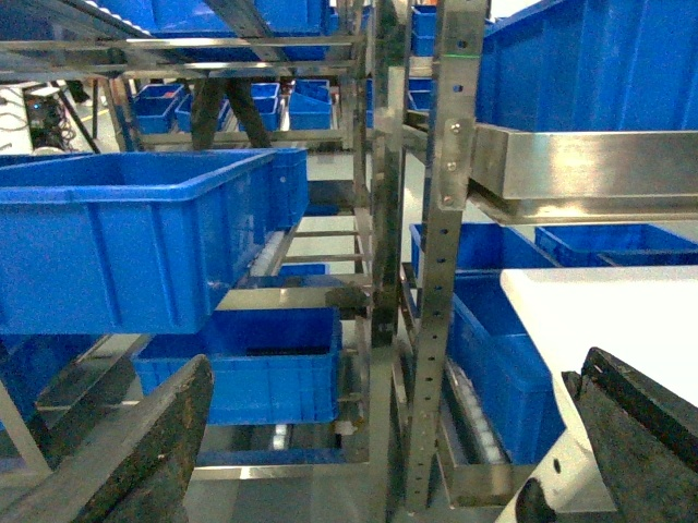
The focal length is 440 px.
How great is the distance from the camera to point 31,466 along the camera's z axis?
852mm

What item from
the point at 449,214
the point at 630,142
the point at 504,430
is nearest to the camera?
the point at 630,142

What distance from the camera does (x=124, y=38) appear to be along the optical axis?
30.51 inches

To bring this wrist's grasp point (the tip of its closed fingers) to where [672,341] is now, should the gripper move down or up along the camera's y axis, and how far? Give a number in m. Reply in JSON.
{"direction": "down", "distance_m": 0.046}

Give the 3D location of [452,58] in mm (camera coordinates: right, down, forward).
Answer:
(114, -265, 537)

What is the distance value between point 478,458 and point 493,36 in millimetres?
742

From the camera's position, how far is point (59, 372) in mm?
1164

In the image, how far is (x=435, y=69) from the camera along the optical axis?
0.543 meters

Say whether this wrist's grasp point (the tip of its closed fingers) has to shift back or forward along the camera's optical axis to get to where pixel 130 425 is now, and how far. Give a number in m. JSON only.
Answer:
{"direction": "back", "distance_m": 0.025}

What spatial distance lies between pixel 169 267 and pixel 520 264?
1142 millimetres

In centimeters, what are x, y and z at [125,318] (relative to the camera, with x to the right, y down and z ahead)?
(-26.2, 5.0, 49.9)

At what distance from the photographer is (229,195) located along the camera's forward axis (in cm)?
60.0

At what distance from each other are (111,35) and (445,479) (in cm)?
97.6

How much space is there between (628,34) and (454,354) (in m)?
0.741

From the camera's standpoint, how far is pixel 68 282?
18.84 inches

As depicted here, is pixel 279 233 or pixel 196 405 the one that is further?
pixel 279 233

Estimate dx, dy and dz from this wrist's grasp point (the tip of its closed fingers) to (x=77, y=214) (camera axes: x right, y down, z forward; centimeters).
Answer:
(-29.0, -8.4, 34.3)

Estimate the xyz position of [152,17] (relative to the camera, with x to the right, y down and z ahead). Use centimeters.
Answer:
(-39.0, -48.9, 83.4)

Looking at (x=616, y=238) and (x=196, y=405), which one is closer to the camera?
(x=196, y=405)

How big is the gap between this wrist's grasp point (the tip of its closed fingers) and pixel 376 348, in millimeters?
645

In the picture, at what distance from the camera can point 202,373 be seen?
93 mm

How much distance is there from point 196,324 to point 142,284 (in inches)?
2.88

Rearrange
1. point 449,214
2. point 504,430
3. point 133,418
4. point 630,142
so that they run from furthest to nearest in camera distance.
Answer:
point 504,430
point 449,214
point 630,142
point 133,418

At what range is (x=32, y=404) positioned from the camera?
0.821 m

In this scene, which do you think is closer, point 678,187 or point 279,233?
point 678,187

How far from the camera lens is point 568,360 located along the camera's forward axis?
0.421m

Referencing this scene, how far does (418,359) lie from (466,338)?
17.9 centimetres
